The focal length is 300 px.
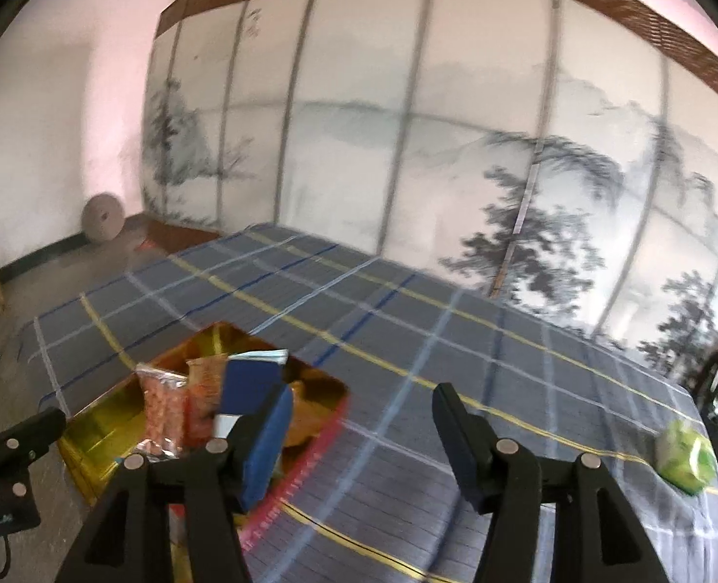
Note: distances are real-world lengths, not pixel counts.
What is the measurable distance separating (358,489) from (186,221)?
191.0 centimetres

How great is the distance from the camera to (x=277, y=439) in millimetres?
87

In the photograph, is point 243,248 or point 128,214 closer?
point 243,248

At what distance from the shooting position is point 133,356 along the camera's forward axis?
0.291m

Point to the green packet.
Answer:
(687, 461)

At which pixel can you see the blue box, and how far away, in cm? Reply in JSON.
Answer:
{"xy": [247, 385], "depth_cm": 23.6}

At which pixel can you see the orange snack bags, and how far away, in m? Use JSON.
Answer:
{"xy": [159, 409], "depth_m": 0.202}

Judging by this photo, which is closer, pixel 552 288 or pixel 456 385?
pixel 456 385

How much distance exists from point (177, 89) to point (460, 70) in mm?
1575

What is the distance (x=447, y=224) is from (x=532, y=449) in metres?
0.900

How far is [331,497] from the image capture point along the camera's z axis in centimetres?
20.6

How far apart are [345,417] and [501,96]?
41.62 inches

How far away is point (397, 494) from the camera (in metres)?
0.215

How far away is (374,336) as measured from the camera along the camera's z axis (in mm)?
426

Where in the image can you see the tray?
[81, 439]

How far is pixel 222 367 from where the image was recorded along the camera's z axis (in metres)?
0.269

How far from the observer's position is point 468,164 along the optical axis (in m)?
0.932

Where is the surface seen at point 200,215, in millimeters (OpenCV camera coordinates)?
(-954, -472, 1593)

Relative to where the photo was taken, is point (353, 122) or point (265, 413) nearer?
point (265, 413)

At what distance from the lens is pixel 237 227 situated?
1.498 meters

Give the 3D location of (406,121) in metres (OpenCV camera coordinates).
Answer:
(0.172, -0.630, 0.974)
